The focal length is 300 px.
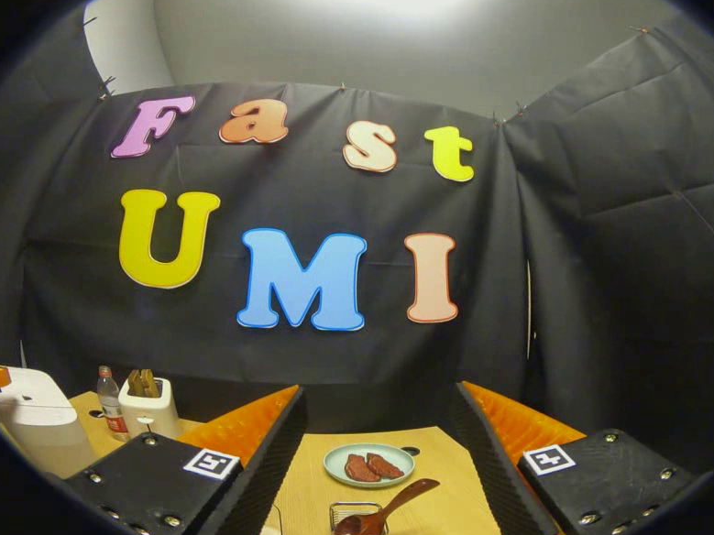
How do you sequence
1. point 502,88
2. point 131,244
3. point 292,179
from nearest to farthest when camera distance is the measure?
point 131,244 < point 292,179 < point 502,88

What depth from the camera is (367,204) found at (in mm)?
943

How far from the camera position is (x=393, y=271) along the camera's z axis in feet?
2.96

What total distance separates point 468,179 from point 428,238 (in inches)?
14.42

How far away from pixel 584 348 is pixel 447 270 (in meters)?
0.54

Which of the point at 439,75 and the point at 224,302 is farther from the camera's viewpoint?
the point at 439,75

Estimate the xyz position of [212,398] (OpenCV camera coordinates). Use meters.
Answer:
(-0.424, 0.427, 0.699)

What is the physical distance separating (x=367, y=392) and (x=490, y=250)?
0.67m

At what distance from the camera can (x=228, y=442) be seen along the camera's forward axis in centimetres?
8.5

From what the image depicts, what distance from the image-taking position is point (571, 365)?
677mm

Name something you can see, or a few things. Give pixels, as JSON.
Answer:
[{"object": "cooker", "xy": [29, 410]}, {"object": "wooden spoon", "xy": [389, 508]}]

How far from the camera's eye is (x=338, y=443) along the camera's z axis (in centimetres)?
65.2

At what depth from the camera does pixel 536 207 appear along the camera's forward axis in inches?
37.87

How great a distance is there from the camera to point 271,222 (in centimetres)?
85.5

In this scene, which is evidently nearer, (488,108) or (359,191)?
(359,191)

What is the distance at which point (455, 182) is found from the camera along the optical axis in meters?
1.03

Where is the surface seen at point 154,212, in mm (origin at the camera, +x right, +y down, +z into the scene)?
(-619, -186, 729)

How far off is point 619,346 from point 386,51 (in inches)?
94.67
